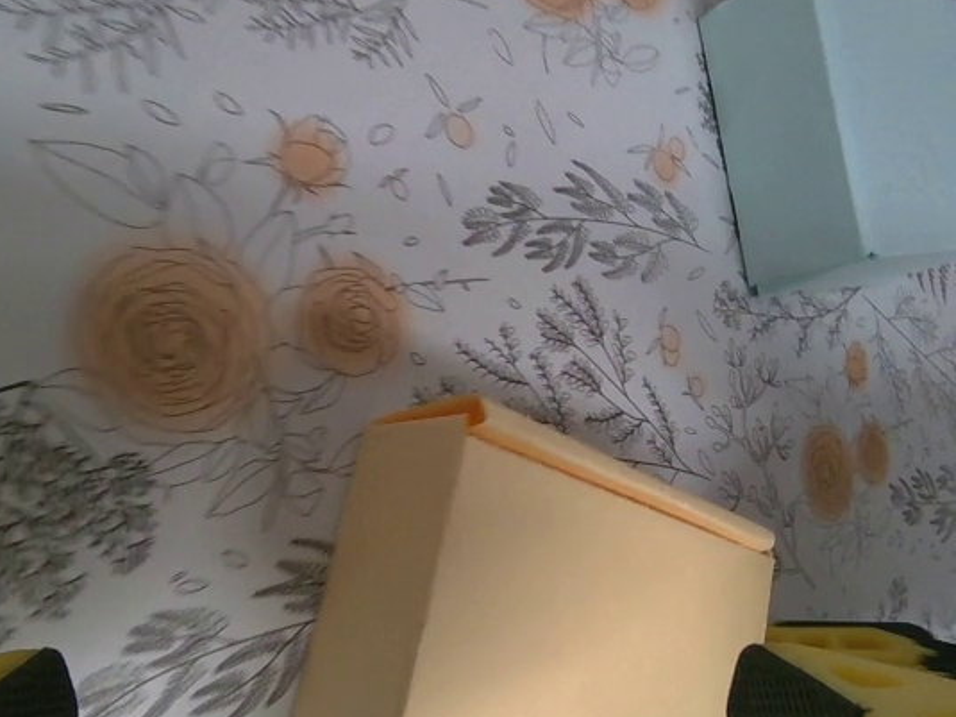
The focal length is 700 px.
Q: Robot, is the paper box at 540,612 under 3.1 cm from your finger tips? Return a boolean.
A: False
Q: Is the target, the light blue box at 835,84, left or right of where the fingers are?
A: My answer: right.
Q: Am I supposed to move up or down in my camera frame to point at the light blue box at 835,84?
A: Up.
